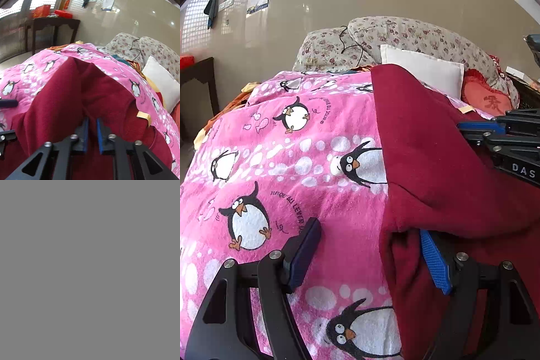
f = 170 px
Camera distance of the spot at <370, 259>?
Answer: 4.2 in
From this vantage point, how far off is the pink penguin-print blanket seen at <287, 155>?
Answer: 6.1 in
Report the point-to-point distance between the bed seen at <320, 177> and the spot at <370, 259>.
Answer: 3.1 in
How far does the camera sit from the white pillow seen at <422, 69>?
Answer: 21.9 in
